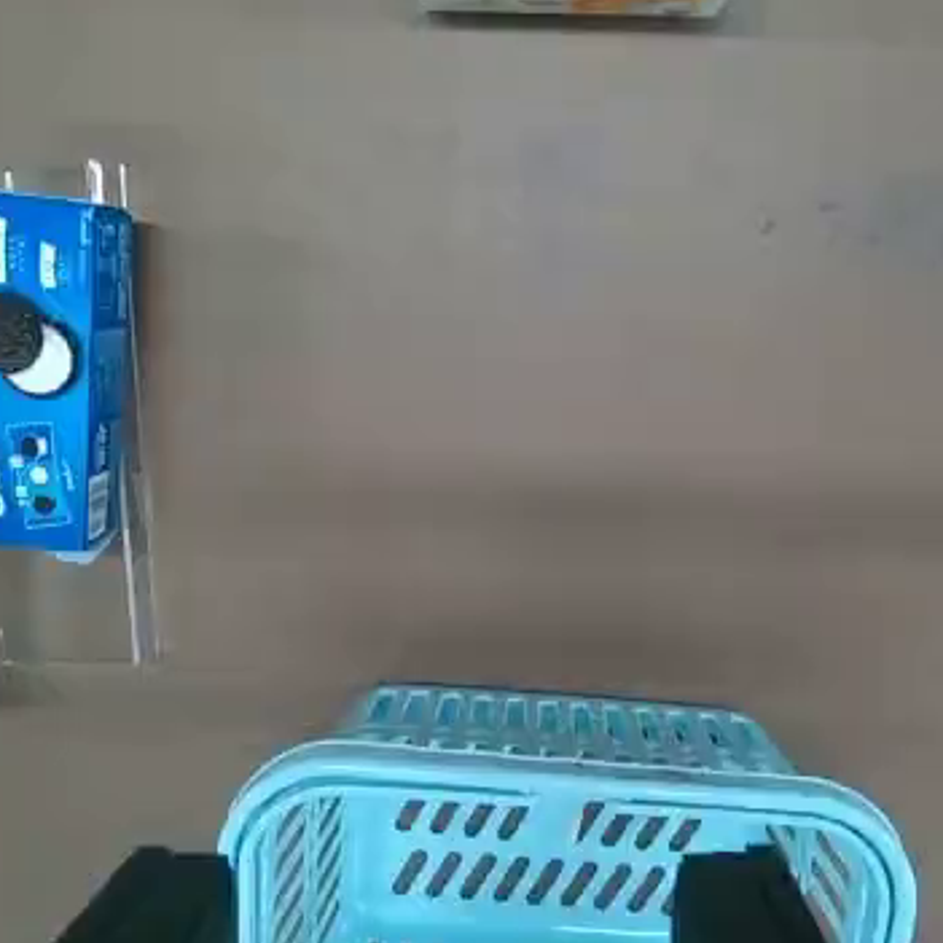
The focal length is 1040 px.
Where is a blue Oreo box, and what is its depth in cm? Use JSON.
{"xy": [49, 259], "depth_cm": 50.1}
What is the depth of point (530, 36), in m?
0.551
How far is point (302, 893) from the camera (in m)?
0.558
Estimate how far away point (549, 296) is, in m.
0.584
